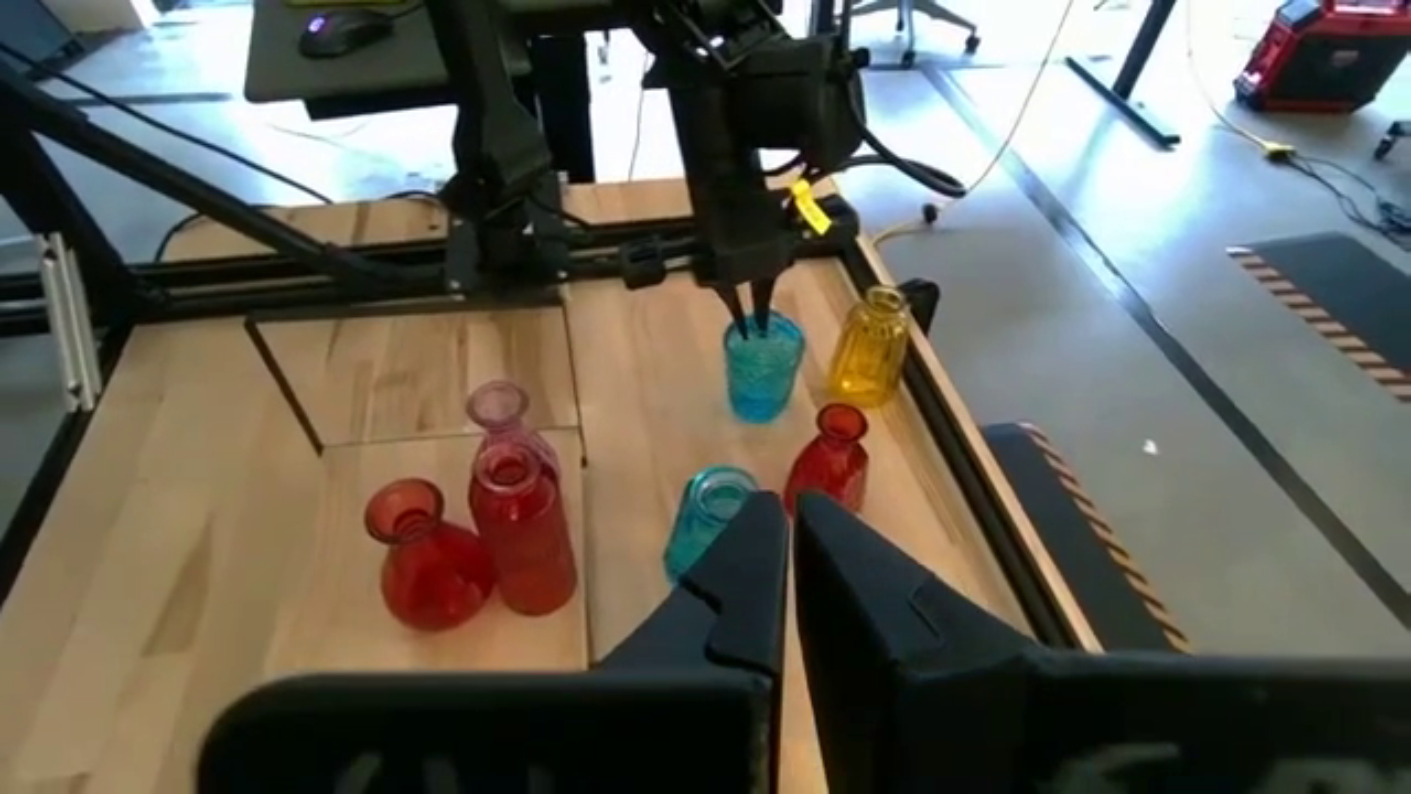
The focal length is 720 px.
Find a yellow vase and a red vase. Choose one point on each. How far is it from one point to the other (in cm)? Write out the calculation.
Yellow vase: pixel (865, 373), depth ≈ 64.4 cm
Red vase: pixel (437, 570), depth ≈ 42.5 cm
Gap in the image plane ≈ 32.4 cm
Depth gap = 64.4 - 42.5 = 21.9 cm
Straight-line distance = sqrt(gap in the image plane^2 + depth gap^2) = sqrt(32.4^2 + 21.9^2) = 39.1 cm
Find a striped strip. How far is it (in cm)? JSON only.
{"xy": [1345, 340], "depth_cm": 207.0}
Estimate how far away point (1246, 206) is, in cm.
253.6
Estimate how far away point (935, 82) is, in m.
3.062
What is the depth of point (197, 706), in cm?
46.4
